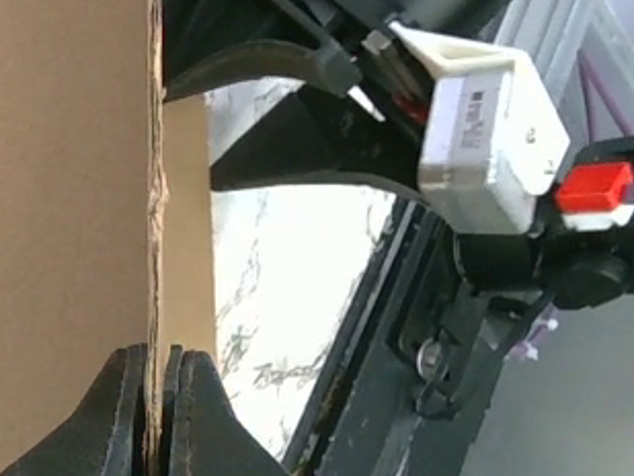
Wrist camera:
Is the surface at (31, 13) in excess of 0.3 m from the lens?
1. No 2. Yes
1.
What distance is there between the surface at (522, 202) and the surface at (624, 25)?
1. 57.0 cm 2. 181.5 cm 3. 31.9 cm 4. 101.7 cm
1.
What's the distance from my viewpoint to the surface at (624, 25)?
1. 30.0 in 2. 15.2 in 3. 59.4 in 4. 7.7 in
1.
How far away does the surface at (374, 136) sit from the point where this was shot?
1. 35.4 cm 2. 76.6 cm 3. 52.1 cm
1.
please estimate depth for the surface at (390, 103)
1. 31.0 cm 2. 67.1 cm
1.
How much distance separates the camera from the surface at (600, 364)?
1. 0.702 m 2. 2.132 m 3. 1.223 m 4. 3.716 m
1.
